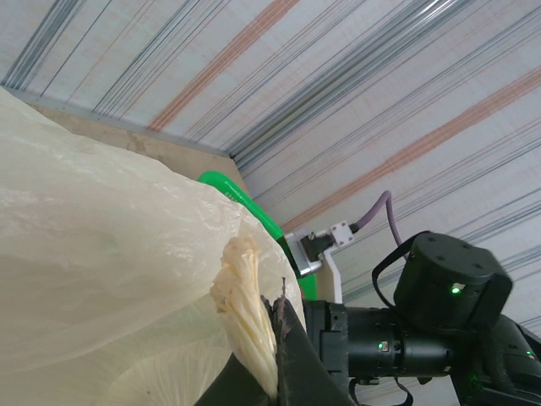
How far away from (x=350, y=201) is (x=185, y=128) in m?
0.433

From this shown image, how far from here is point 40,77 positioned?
1.609ft

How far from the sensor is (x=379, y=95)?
0.791 meters

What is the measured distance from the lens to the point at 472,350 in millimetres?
266

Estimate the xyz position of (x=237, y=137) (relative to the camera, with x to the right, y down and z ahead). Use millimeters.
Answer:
(-82, -174, 905)

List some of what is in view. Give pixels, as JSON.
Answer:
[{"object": "bunched handle strip", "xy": [246, 314]}]

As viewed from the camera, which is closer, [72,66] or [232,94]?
[72,66]

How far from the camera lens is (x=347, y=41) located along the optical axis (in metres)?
0.739

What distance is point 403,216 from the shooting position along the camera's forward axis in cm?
75.4

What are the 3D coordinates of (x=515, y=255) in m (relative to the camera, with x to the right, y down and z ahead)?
(0.495, 0.110, 0.650)

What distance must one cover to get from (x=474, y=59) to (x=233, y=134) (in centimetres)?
58.0

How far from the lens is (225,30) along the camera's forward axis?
569 millimetres

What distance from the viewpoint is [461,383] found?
26.3cm

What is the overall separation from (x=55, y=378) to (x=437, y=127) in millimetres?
783

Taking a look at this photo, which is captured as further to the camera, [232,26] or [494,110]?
[494,110]

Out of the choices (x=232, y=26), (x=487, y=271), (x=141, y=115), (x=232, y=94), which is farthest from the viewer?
(x=232, y=94)

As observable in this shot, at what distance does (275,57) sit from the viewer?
690 millimetres

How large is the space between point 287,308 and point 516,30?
0.852 metres
